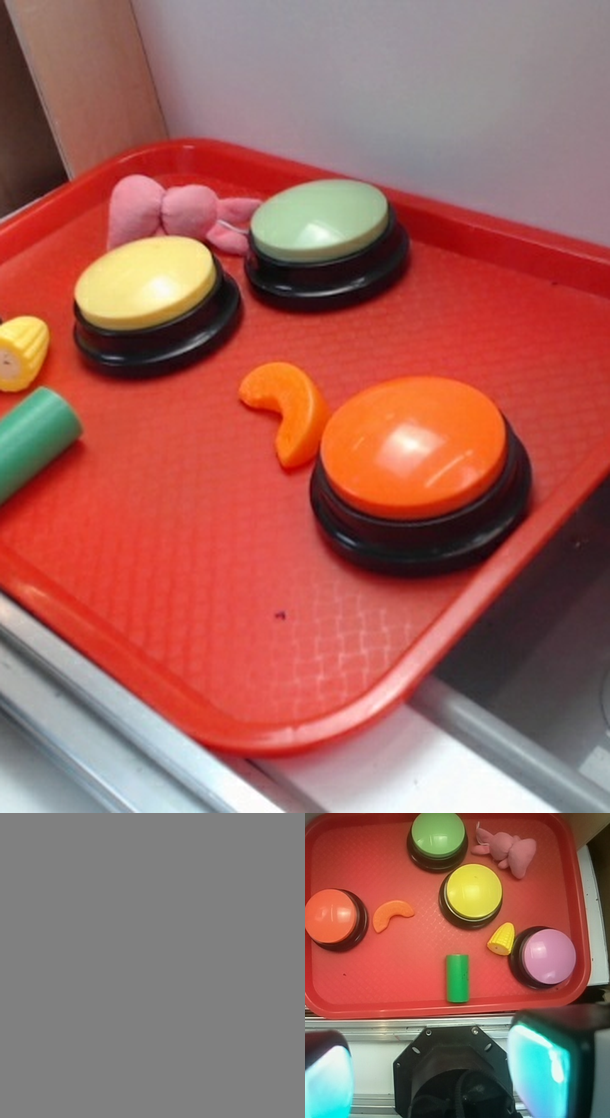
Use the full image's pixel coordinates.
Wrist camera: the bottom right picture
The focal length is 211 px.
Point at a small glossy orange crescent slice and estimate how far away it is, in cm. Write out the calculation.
Location: (392, 914)
Edges: (372, 922), (408, 904)
Size in the image = sqrt((408 - 372)**2 + (922 - 904)**2) = 40 px
Physical size ~ 5.7 cm
Depth = focal length * physical size / size in the image = 211 * 5.7 / 40 = 30.1 cm
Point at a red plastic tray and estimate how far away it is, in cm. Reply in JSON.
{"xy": [316, 997], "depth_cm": 28.5}
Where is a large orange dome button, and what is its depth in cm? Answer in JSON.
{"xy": [333, 918], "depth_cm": 26.7}
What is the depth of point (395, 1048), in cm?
28.6
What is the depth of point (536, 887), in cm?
30.4
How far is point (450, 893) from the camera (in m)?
0.268
